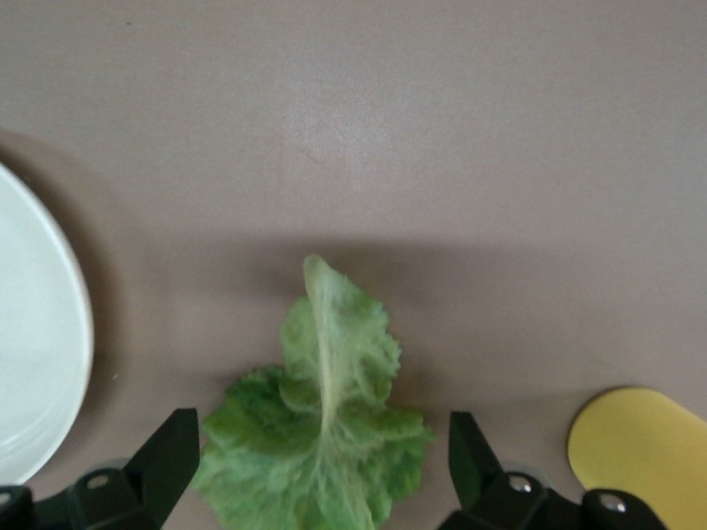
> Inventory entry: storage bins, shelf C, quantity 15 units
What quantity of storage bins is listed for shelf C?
The entry lists 15 units.
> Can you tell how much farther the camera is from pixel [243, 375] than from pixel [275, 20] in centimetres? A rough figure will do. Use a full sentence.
The depth of pixel [243, 375] exceeds that of pixel [275, 20] by 3 cm.
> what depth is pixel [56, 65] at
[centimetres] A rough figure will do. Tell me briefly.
The image puts pixel [56, 65] at a depth of 20 cm.
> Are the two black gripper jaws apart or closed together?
Apart
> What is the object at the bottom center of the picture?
A green lettuce leaf
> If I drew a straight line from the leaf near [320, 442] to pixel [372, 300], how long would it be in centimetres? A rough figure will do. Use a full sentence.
Between the leaf near [320, 442] and pixel [372, 300], the distance is 7 cm.
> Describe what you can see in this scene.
A green lettuce leaf lies on a plain beige surface, with a black gripper jaw on each side of it near the bottom of the picture. Part of a round white dish shows at the left edge, and a smooth, rounded yellow object is at the lower right.
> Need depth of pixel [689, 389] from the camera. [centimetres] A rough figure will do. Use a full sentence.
Seen from the camera, pixel [689, 389] lies at a depth of 22 cm.
